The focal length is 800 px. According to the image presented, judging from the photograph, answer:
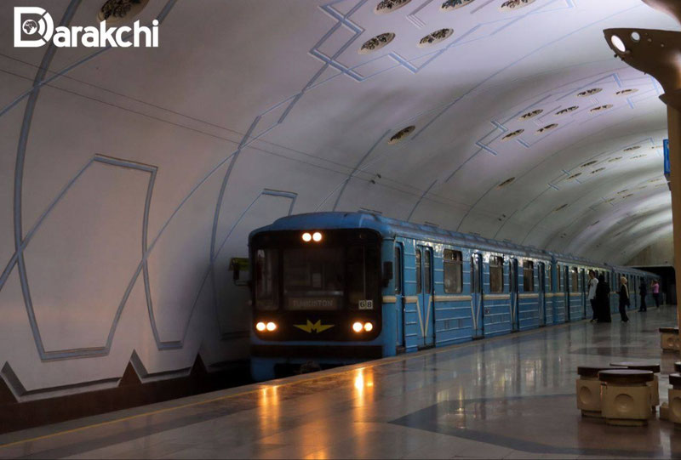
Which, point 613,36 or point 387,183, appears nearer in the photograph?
point 613,36

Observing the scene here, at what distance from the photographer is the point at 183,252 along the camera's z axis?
51.8ft

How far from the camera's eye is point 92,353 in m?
13.3

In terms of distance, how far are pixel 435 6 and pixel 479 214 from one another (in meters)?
18.5

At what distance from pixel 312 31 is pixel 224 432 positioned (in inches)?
355

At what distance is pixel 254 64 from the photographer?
14.0m

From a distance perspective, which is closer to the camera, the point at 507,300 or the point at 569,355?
the point at 569,355

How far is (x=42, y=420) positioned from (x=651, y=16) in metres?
14.5

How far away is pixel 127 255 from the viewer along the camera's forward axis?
1402 cm

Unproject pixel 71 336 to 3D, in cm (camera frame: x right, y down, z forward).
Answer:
(-430, 170, 1277)

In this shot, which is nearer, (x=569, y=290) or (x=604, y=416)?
(x=604, y=416)

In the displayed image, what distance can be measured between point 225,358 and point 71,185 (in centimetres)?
605

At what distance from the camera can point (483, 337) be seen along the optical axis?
19.0m

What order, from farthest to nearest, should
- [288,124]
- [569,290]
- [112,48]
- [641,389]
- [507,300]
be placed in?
[569,290] > [507,300] > [288,124] > [112,48] > [641,389]

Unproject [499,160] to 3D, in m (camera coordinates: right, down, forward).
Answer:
(5.44, -2.39, 27.45)

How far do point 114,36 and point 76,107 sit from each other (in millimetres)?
1249

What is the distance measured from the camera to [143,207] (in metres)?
14.2

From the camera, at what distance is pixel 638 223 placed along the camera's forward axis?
185 ft

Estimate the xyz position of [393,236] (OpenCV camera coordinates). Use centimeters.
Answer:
(89, 11, 1339)

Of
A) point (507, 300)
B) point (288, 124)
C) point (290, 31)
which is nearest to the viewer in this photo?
point (290, 31)

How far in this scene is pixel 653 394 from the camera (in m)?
7.25

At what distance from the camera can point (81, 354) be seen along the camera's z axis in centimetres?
1304

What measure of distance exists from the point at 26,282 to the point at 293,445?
7.18 m
